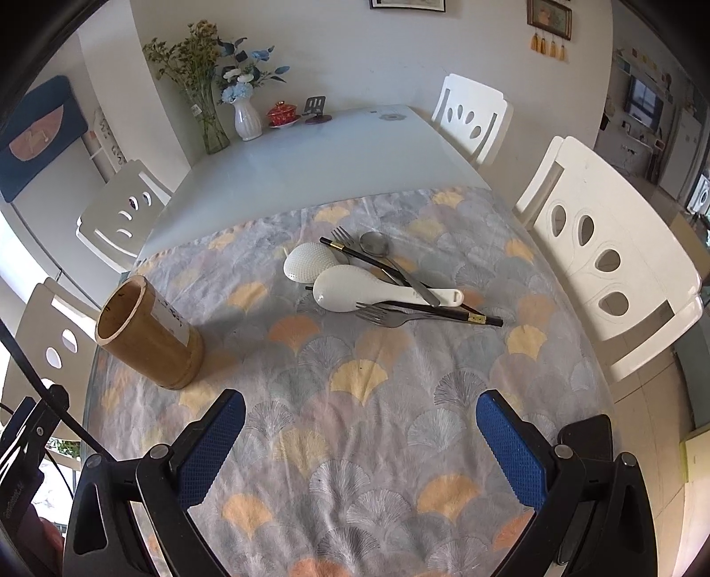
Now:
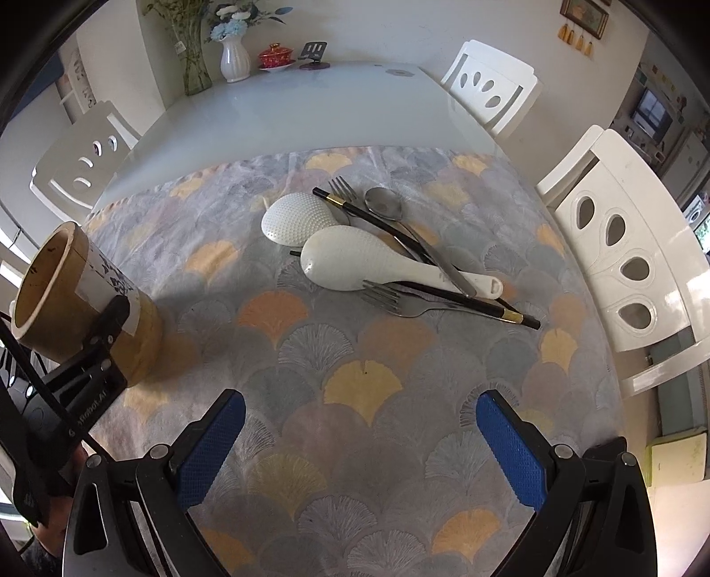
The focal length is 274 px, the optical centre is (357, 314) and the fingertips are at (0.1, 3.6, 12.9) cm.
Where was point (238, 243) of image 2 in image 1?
[267, 283]
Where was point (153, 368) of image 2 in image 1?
[204, 375]
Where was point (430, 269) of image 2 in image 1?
[406, 289]
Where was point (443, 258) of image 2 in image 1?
[417, 281]
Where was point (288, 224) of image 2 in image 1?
[302, 267]
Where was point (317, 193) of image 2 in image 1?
[323, 241]
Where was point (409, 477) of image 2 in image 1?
[395, 445]
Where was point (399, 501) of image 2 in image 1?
[387, 465]
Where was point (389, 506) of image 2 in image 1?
[380, 469]
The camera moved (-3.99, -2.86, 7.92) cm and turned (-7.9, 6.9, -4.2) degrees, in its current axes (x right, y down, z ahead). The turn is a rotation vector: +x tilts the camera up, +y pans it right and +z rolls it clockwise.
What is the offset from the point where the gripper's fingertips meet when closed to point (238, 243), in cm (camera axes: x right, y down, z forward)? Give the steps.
In image 1: (267, 283)
Lens distortion: too large to triangulate
Estimated depth ≈ 24.9 cm
Right of the camera ≈ -11.8 cm
Down from the camera ≈ -7.1 cm
Offset = (right, down, depth) − fingertips = (-11.8, -7.1, 24.9) − (0.1, 3.6, 12.9) = (-11.9, -10.7, 12.0) cm
Would the fingertips close on that exact spot? no
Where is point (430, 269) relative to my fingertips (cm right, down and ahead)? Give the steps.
In image 1: (406, 289)
Lens distortion: small
With the camera's turn undone = (406, 289) rotated by (7.9, -6.9, 4.2) degrees = (376, 253)
Disparity in x = 376 − 430 = -54 px
Pixels from centre = 376 − 357 = 19 px
Depth = (focal length × move right − pixels from centre × move ahead) ÷ disparity = (274 × (-3.99) − 19 × 7.92) ÷ (-54) = (-1093.26 − 150.48) ÷ (-54) = -1243.74 ÷ (-54) = 23.0 cm
Right of the camera ≈ 6.4 cm
Down from the camera ≈ -4.0 cm
Offset = (right, down, depth) − fingertips = (6.4, -4.0, 23.0) − (0.1, 3.6, 12.9) = (6.3, -7.6, 10.1) cm
Would the fingertips close on that exact spot? no
